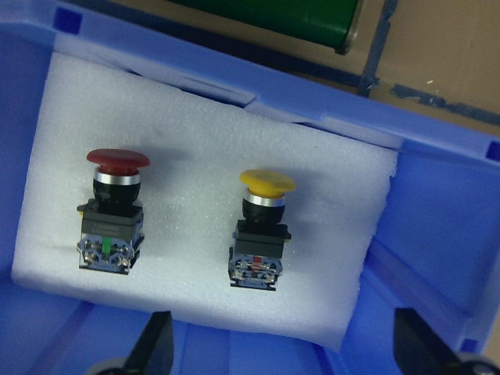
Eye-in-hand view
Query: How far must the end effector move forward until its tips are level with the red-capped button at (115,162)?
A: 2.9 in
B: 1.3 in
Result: A
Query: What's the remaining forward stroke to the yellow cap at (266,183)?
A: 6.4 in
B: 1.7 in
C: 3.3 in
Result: C
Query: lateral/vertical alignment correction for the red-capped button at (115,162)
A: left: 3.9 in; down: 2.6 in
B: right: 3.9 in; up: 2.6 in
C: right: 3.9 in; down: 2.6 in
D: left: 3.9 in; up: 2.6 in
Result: D
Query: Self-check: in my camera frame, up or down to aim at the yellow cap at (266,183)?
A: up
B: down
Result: A
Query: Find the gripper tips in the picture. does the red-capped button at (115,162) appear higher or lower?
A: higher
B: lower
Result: A
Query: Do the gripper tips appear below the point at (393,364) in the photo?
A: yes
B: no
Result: B
